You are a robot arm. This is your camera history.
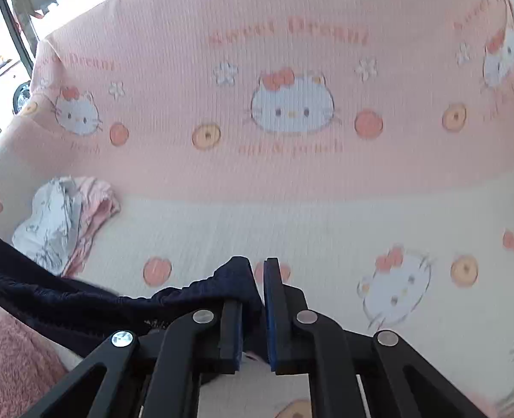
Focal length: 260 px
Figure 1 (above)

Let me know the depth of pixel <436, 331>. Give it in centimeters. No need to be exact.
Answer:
27 centimeters
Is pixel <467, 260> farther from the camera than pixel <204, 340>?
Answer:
yes
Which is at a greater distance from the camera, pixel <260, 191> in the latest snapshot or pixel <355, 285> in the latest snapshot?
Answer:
pixel <260, 191> in the latest snapshot
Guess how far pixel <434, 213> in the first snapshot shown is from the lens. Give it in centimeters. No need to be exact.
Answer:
38 centimeters
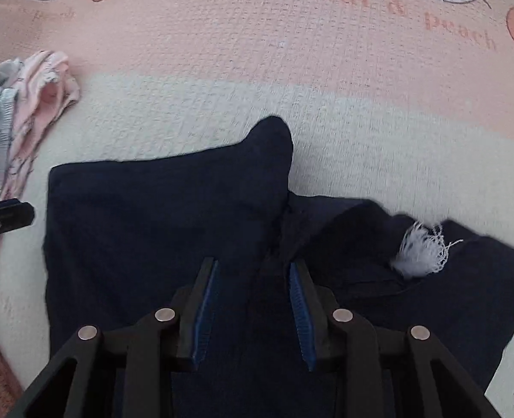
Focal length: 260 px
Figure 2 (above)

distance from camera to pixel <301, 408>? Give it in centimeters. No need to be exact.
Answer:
14 centimeters
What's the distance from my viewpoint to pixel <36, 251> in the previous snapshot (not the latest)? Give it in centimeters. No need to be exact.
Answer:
40 centimeters
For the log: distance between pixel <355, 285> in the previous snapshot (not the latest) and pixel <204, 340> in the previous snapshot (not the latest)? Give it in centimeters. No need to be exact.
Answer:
31 centimeters
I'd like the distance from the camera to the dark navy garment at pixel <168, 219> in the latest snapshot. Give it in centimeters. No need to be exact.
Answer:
19 centimeters
